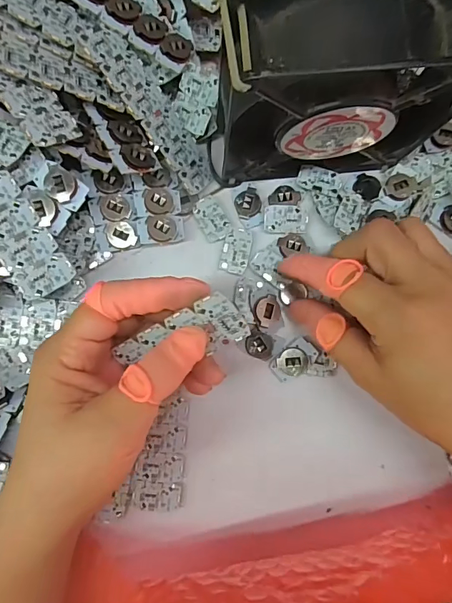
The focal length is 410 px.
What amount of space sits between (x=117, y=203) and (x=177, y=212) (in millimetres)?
39

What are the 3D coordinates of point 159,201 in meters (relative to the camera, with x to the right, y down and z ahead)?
(-0.043, -0.065, 0.265)

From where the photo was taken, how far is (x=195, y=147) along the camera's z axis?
27.0 cm

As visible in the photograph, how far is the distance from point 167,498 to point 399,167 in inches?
10.44

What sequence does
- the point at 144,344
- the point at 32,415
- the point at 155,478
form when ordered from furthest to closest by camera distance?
the point at 155,478, the point at 144,344, the point at 32,415

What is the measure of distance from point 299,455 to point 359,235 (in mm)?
149

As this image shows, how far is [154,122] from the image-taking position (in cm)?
25.1

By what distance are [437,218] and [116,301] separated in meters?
0.222

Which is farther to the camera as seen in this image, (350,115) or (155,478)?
(155,478)

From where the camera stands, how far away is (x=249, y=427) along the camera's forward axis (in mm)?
272

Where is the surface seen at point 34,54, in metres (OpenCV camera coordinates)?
(-0.106, -0.137, 0.227)

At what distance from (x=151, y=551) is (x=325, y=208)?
24.5 centimetres

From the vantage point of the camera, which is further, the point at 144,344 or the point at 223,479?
the point at 223,479

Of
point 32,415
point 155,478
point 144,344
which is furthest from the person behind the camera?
point 155,478

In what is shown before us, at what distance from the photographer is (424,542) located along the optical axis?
194 millimetres

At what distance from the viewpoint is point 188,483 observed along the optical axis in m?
0.262

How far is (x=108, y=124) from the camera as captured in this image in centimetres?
24.5

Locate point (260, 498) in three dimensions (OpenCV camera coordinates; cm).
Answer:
(2.3, 13.0, 27.0)

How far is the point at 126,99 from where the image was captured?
9.51 inches

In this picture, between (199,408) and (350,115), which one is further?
(199,408)

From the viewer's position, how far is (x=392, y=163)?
27.5 centimetres

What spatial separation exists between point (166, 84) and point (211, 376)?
0.607 feet

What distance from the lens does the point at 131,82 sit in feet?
0.801
